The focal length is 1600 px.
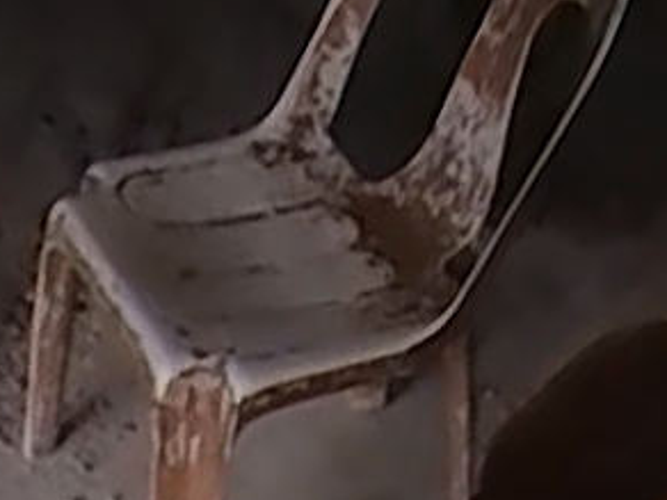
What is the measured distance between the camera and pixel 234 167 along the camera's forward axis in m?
1.67

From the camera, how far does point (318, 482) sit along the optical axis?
199.1 centimetres

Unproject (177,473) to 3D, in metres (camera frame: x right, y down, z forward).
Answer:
(-0.147, 0.210, 1.486)

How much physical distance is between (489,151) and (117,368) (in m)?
0.65

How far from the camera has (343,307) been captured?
1.55 m

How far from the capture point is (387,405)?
1.90 meters

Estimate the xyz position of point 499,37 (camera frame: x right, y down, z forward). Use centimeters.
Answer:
(16.5, -21.1, 161.0)

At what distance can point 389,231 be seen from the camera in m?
1.65

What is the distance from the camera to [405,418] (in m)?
1.88

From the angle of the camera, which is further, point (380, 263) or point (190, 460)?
point (380, 263)

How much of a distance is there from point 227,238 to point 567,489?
1003 mm

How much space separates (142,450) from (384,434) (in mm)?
290

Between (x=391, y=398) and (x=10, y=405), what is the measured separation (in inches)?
17.90

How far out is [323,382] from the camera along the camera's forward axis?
1.47 meters

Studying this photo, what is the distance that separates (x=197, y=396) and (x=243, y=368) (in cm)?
5.5

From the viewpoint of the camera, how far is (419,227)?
165.7cm

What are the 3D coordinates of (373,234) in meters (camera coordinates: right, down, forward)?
(0.041, -0.016, 1.651)

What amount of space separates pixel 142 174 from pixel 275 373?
0.34 metres

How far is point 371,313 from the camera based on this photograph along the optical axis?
1534 millimetres
